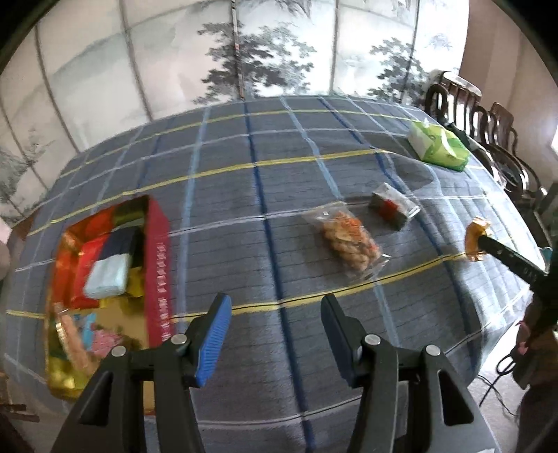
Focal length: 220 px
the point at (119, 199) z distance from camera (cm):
30
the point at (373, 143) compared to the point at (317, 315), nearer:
point at (317, 315)
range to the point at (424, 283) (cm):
20
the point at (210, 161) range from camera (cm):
33
